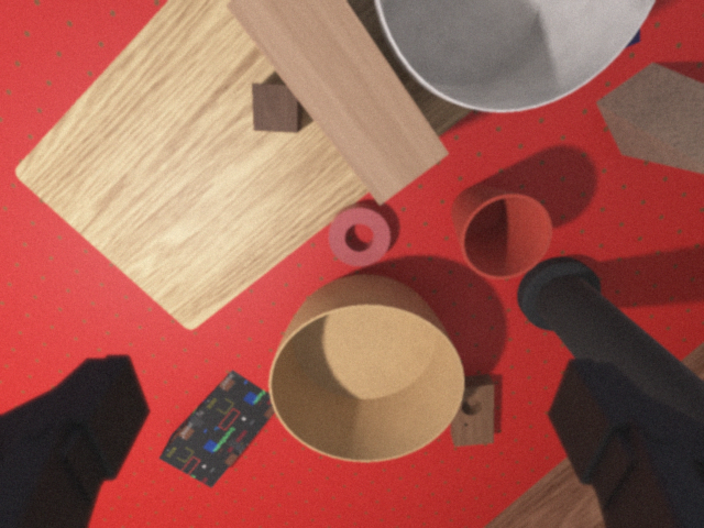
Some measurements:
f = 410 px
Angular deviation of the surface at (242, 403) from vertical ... 74 deg
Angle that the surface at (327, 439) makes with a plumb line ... 3 deg
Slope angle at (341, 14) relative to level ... 0 deg
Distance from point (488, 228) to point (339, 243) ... 16.8 centimetres
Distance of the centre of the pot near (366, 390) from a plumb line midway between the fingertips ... 23.3 centimetres
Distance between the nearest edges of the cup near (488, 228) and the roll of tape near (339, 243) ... 6.7 centimetres
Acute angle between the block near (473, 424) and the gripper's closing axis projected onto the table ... 82 deg
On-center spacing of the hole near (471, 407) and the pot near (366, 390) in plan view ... 16.5 centimetres
